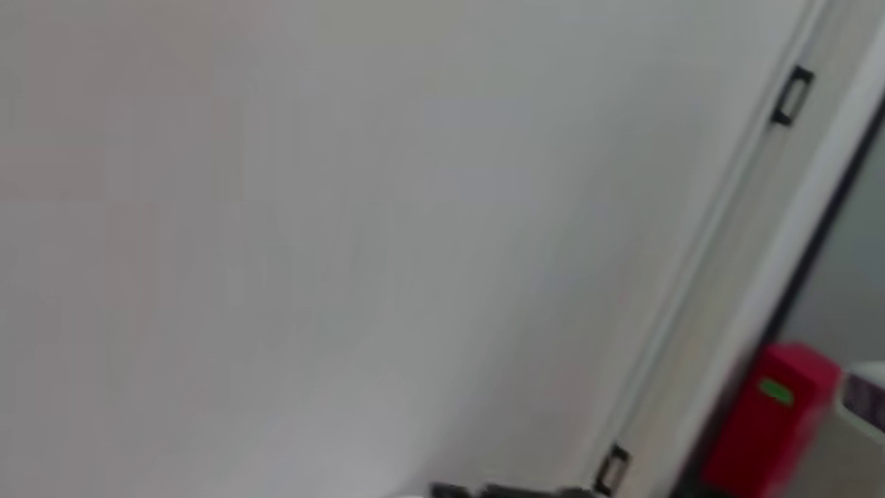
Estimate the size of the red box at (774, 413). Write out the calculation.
Physical size ≈ 44.9 cm
Edge pixels: (729, 496), (810, 348)
Size in pixels = √((810 - 729)² + (496 - 348)²) = 169 px
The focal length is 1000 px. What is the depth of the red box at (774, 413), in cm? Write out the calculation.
Distance from the camera = focal length × physical size / size in pixels = 1000 × 44.9 / 169 = 265.7 cm
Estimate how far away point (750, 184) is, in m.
1.846
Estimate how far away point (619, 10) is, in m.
0.701
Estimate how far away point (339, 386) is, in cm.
59.5
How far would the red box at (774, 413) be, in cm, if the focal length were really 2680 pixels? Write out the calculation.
Distance from the camera = focal length × physical size / size in pixels = 2680 × 44.9 / 169 = 712.0 cm
